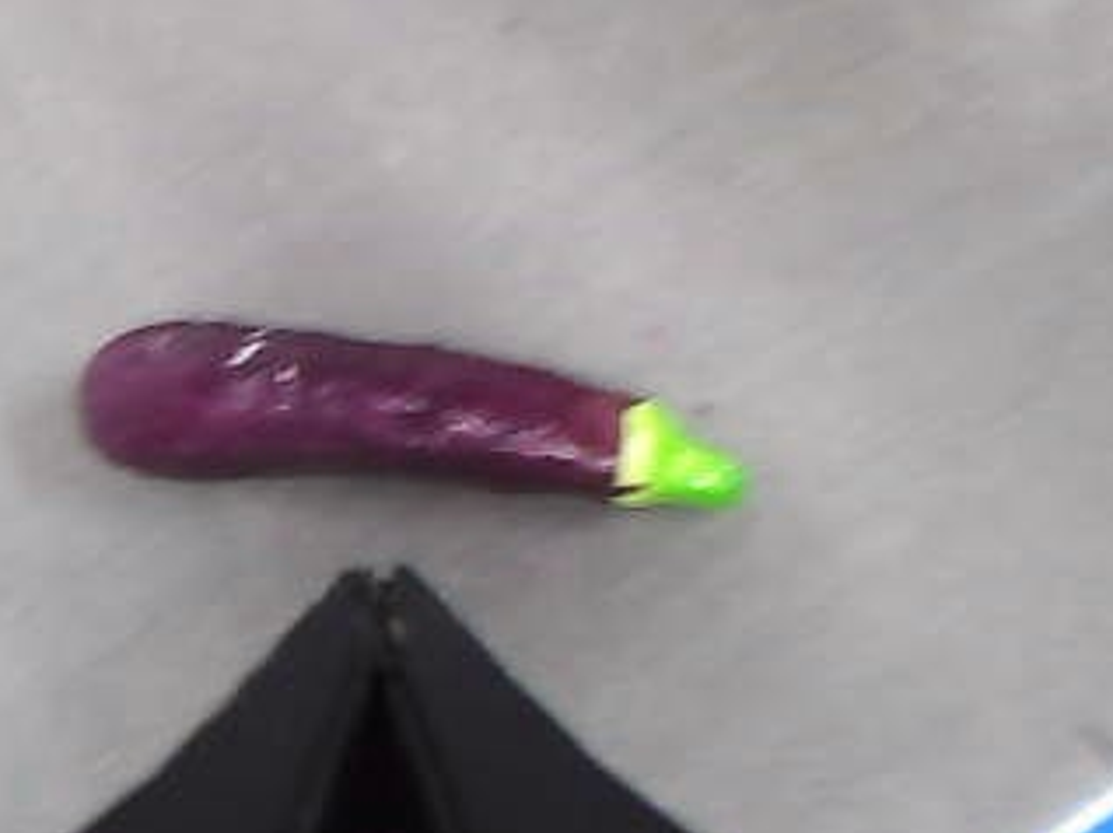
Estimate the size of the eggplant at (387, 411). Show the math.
Real span ≈ 15.3 cm
Edges: (81, 392), (689, 430)
Apparent span = √((689 - 81)² + (430 - 392)²) = 609 px
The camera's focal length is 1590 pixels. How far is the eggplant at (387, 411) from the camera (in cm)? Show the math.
Distance = focal length · real span / apparent span = 1590 · 15.3 / 609 = 39.9 cm
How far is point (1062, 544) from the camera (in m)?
0.371
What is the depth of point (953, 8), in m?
0.438
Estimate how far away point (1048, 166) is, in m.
0.412
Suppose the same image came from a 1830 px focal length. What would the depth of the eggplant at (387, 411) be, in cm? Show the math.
Distance = focal length · real span / apparent span = 1830 · 15.3 / 609 = 46.0 cm
